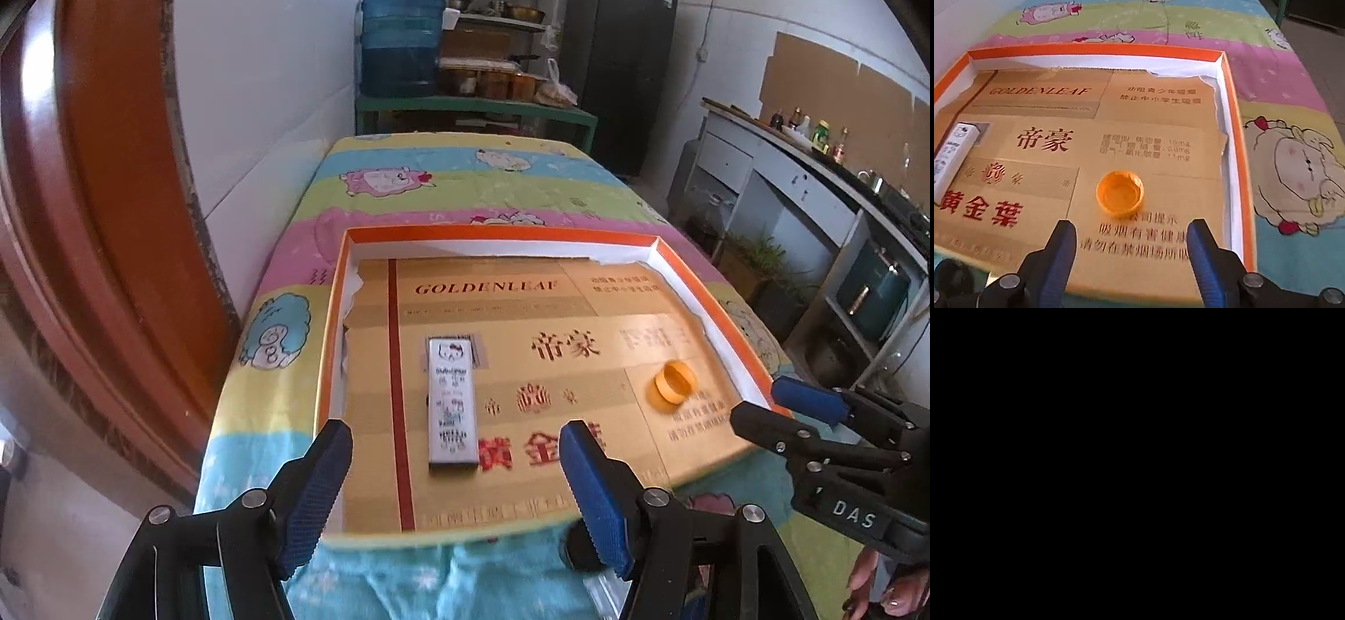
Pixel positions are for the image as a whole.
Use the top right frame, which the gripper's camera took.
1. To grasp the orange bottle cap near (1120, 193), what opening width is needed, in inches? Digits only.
1.2
